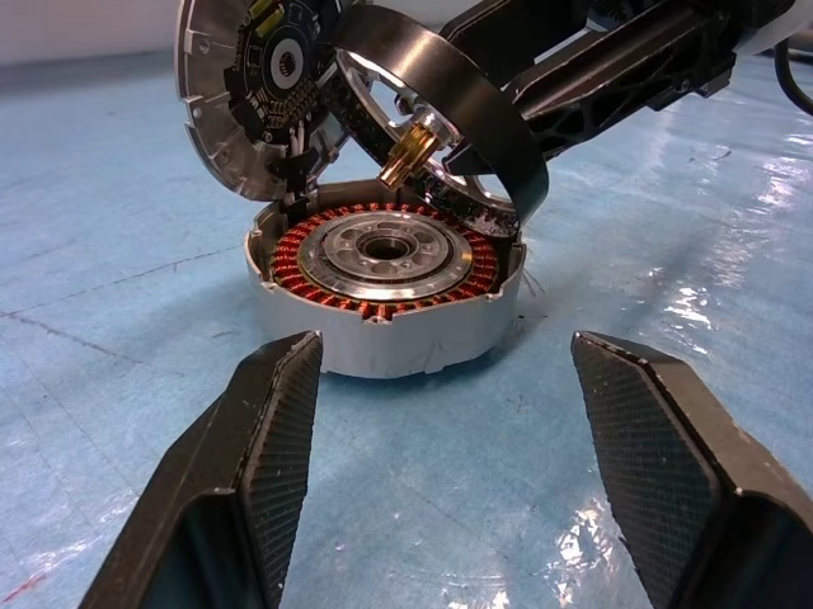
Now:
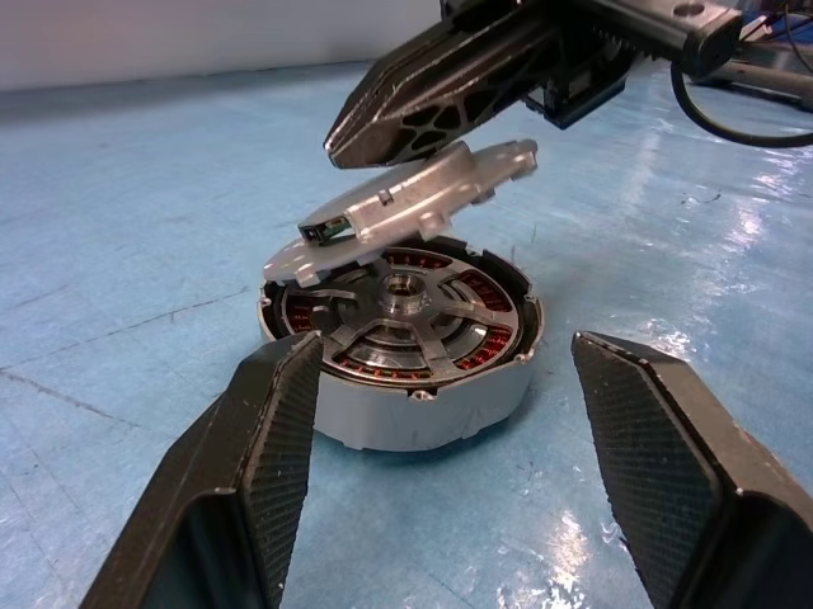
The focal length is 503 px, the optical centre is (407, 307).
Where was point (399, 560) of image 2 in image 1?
[387, 480]
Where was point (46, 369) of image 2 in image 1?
[55, 314]
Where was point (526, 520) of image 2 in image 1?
[513, 447]
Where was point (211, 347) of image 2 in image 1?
[212, 293]
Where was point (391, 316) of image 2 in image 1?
moved
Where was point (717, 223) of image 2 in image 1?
[725, 179]
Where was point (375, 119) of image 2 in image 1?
moved
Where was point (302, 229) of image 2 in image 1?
moved
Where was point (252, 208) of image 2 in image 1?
hidden
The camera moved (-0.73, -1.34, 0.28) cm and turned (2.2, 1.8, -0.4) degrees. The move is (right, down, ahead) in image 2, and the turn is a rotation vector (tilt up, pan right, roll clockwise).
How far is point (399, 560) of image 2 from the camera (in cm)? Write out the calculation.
In image 1: (387, 480)
Lens distortion: small
Without the rotation = (387, 480) rotated by (-2.2, -1.8, 0.4) degrees = (369, 502)
Parallax in y = 502 - 560 = -58 px
Pixels from centre = 502 - 307 = 195 px
Depth = (focal length · move down - pixels from centre · move ahead) / parallax = (503 · (-1.34) - 195 · 0.28) / (-58) = (-674.02 - 54.6) / (-58) = -728.62 / (-58) = 12.6 cm
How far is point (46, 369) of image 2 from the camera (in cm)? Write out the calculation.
In image 1: (55, 314)
Lens distortion: small
Without the rotation = (55, 314) rotated by (-2.2, -1.8, 0.4) degrees = (30, 331)
Parallax in y = 331 - 369 = -38 px
Pixels from centre = 331 - 307 = 24 px
Depth = (focal length · move down - pixels from centre · move ahead) / parallax = (503 · (-1.34) - 24 · 0.28) / (-38) = (-674.02 - 6.72) / (-38) = -680.74 / (-38) = 17.9 cm
